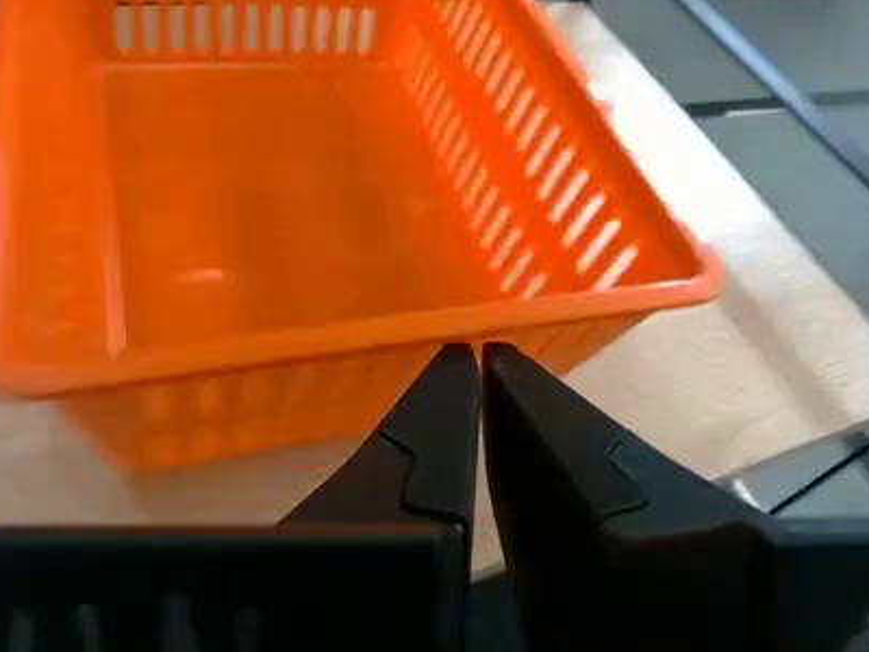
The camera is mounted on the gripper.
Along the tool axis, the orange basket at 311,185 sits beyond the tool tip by 0.11 m.
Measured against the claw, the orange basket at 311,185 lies left.
